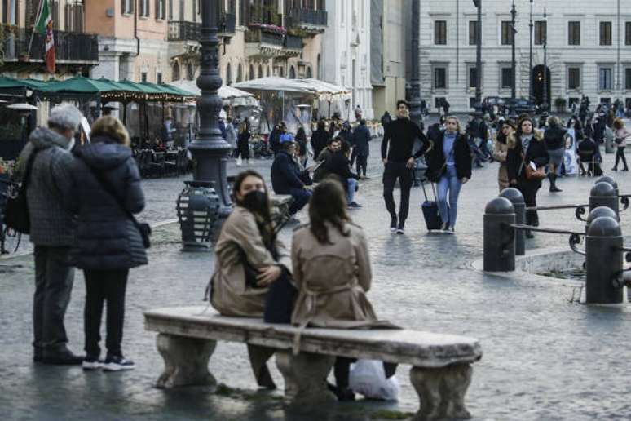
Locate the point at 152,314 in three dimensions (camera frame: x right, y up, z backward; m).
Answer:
(-0.96, -0.61, -10.98)

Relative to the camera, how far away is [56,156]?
1173cm

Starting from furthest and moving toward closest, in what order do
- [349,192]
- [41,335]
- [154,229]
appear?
1. [349,192]
2. [154,229]
3. [41,335]

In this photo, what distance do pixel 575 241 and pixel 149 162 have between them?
82.4 ft

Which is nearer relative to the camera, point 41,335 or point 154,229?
point 41,335

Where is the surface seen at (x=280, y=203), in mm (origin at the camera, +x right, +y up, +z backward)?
(-427, 83, -22547)

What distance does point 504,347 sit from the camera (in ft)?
43.3

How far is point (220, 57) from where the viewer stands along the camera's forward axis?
67750 millimetres

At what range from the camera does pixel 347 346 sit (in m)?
9.96

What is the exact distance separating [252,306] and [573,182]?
103ft

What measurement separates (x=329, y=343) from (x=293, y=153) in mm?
16442

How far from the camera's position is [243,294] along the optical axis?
1079 centimetres

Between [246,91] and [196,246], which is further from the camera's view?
[246,91]

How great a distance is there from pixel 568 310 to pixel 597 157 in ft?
99.4

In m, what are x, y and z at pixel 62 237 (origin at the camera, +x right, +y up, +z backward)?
(-1.59, -0.17, -11.73)

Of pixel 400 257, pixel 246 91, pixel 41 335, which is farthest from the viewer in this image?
pixel 246 91

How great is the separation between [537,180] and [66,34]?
28.8m

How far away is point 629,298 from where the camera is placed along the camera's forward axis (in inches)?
730

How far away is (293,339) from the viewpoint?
10.2 m

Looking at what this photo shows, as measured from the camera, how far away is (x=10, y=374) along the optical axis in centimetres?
1147

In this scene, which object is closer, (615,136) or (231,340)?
(231,340)

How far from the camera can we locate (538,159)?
24.8m

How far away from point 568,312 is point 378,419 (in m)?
5.82
